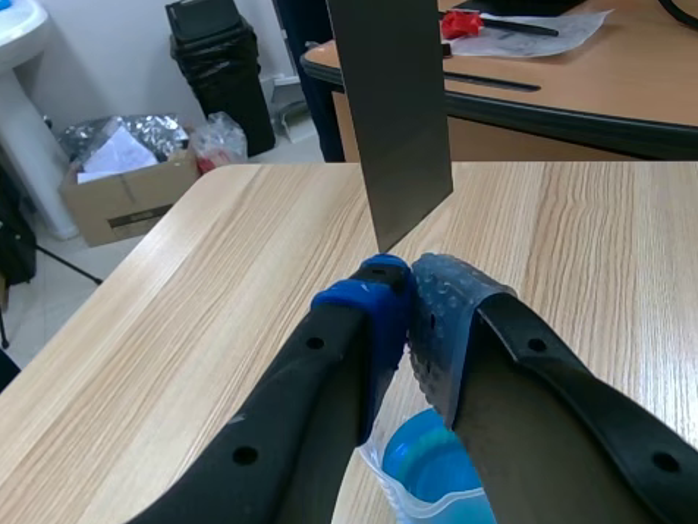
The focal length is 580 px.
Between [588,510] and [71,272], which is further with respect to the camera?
[71,272]

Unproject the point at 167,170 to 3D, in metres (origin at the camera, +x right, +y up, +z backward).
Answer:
(-0.635, 0.318, -2.043)

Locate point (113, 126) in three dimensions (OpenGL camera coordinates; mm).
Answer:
(-873, 499, -2162)

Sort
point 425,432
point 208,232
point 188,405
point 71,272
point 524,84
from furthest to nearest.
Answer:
point 71,272, point 524,84, point 208,232, point 188,405, point 425,432

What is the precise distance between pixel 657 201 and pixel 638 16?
0.43m

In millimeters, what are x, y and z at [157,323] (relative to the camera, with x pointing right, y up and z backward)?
(-165, -54, -497)

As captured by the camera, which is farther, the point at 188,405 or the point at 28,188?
the point at 28,188

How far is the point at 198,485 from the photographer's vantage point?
0.06 m

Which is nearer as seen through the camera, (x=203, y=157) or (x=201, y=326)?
(x=201, y=326)

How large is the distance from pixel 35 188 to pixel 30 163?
0.10m

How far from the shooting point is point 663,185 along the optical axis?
50.7 centimetres

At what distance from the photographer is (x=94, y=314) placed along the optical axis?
525 mm

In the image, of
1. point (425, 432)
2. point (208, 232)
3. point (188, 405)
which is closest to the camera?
point (425, 432)

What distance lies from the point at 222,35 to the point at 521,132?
1790mm

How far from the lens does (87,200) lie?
2.06m

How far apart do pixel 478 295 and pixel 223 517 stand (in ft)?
0.21

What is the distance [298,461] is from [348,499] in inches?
11.28

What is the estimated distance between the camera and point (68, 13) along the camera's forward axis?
2.20 metres

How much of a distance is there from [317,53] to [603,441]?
36.78 inches

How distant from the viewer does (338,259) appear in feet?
1.70

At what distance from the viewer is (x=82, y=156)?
6.974 ft

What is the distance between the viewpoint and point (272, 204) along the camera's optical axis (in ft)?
2.02

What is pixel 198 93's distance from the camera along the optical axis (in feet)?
7.41
